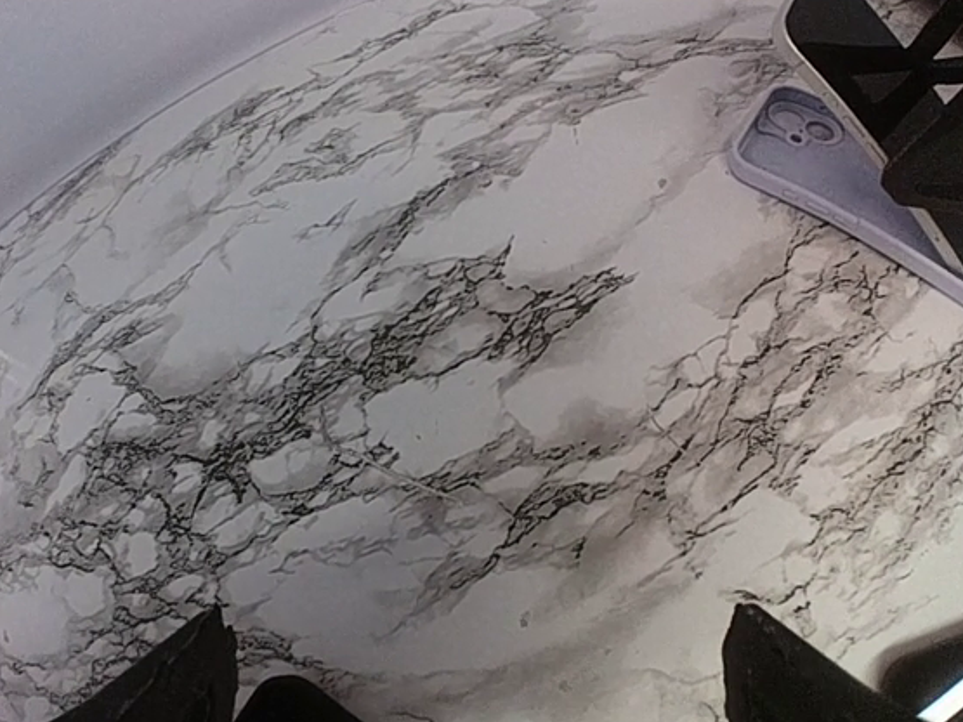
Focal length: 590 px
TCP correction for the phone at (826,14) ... 13.6 cm right, 13.2 cm up.
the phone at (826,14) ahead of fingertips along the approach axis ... 15.0 cm.
